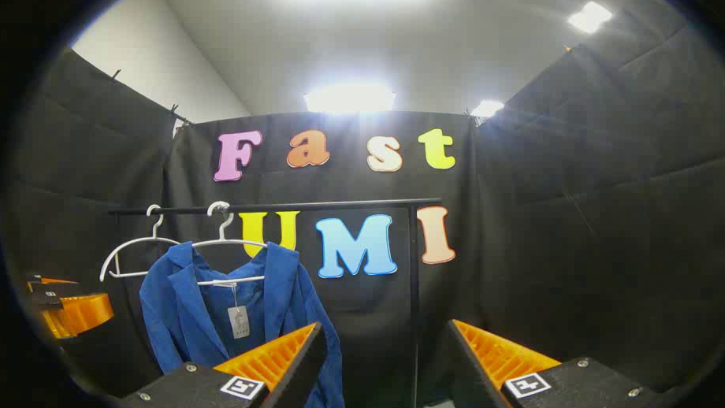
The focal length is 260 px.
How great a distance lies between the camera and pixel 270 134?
50.89 inches

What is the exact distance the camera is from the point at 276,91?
274.9cm

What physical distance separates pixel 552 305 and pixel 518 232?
1.242ft

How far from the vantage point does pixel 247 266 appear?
535mm

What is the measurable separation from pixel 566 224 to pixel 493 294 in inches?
20.96

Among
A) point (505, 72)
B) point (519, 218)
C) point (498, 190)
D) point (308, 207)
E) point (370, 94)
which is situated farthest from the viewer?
point (370, 94)

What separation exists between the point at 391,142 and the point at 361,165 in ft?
0.72

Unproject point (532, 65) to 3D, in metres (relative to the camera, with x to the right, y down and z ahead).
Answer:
(1.924, -1.898, 2.038)

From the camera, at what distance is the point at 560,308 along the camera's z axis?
0.56 meters

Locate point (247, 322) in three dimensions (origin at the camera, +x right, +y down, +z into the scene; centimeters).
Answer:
(-26.3, 29.3, 46.4)

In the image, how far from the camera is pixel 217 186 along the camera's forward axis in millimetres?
1193

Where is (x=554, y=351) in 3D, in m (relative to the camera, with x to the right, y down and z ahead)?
(0.625, 0.563, 0.515)

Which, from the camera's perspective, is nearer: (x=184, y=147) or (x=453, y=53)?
(x=184, y=147)

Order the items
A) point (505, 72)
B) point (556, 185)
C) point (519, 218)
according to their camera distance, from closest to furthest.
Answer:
point (556, 185) < point (519, 218) < point (505, 72)

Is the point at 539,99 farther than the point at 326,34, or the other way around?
the point at 326,34

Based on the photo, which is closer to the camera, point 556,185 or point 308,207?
point 308,207

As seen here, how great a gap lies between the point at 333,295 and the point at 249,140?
1018 millimetres

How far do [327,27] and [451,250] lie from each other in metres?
2.37

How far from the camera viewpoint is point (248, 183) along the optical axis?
1206mm

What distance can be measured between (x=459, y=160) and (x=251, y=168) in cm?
110.3

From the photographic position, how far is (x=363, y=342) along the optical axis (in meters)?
0.96

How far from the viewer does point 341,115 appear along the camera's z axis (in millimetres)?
1332

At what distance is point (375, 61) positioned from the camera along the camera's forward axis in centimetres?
236.5
